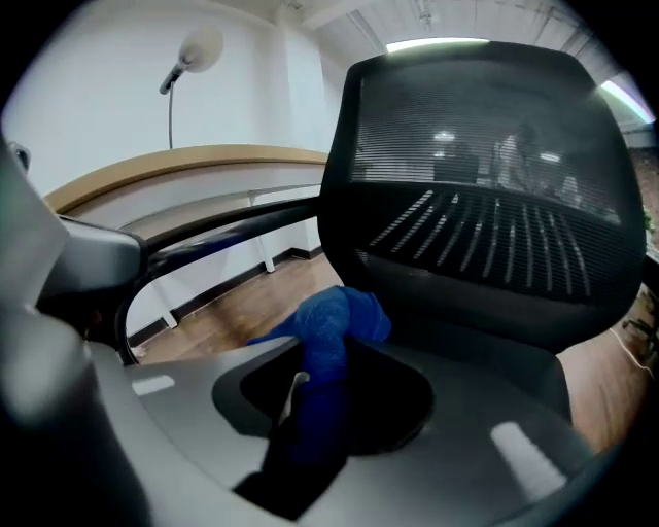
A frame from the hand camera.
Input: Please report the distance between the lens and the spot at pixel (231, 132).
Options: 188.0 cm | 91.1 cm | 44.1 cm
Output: 91.1 cm
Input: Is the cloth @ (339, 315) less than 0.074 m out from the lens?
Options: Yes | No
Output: No
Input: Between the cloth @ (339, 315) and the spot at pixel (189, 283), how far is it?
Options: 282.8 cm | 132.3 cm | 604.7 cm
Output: 132.3 cm
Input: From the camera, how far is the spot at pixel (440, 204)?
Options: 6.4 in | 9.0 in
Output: 6.4 in
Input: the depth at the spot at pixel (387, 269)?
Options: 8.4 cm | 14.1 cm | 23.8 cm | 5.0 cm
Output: 23.8 cm
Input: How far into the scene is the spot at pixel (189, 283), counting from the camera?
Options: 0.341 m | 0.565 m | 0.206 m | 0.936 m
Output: 0.936 m
